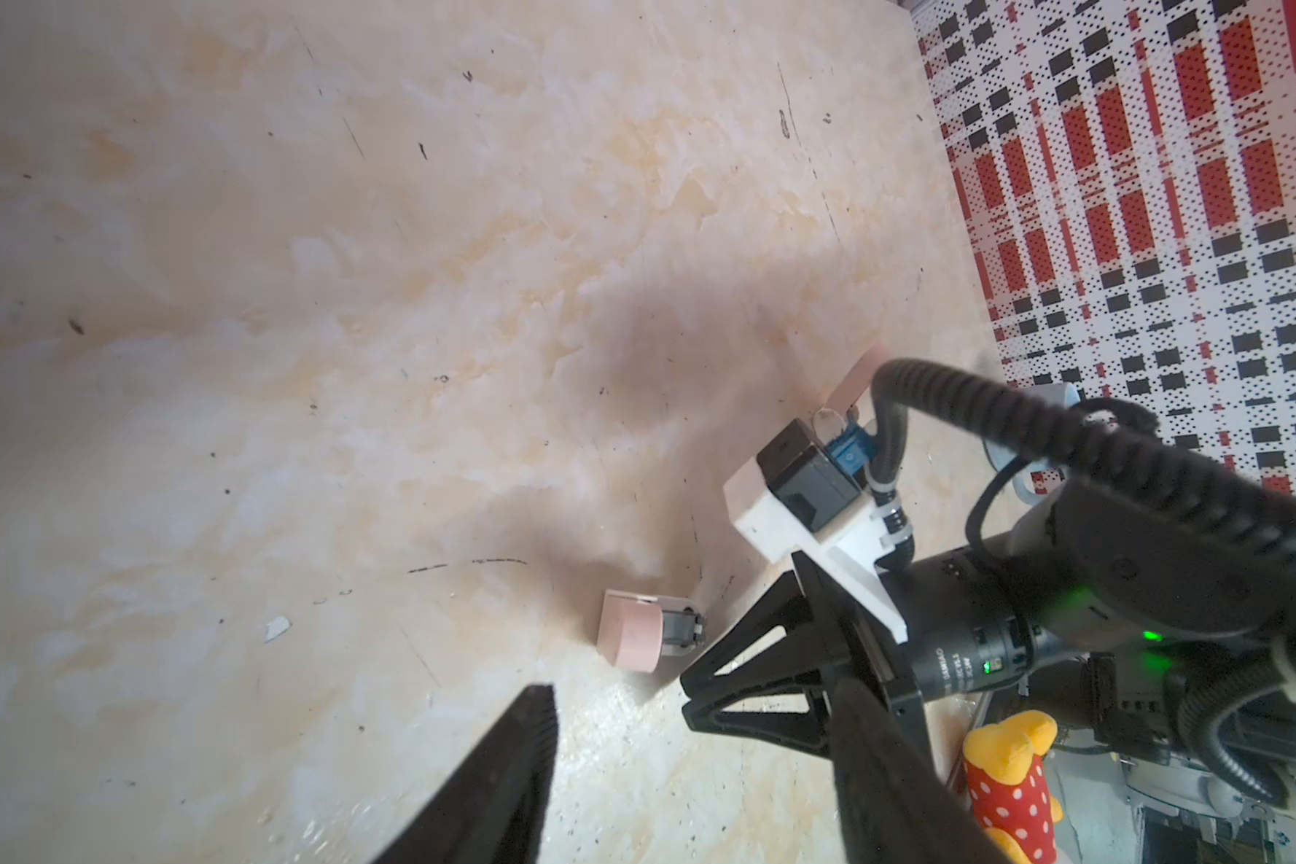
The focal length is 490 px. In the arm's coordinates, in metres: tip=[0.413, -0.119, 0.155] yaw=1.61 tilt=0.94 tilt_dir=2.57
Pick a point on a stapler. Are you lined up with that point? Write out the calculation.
Stapler: at (630, 641)
Spot straight below the gripper: (468, 639)
Gap right in the picture ≈ 0.063 m
Gap up in the picture ≈ -0.003 m
Picture right, in the arm's axes = (cos(yaw), sin(yaw)) = (cos(1.61), sin(1.61)) = (-0.039, 0.999)
Picture up, in the arm's axes = (-sin(yaw), cos(yaw)) = (-0.999, -0.039)
Move = gap right × picture right + gap up × picture up = 0.063 × (-0.039, 0.999) + (-0.003) × (-0.999, -0.039) = (0.001, 0.063) m
New position = tip + move = (0.413, -0.119) + (0.001, 0.063) = (0.414, -0.056) m
Length of the move = √(0.001² + 0.063²) = 0.063 m
Lined up (within 0.02 m)? 0.063 ≥ 0.02, so no
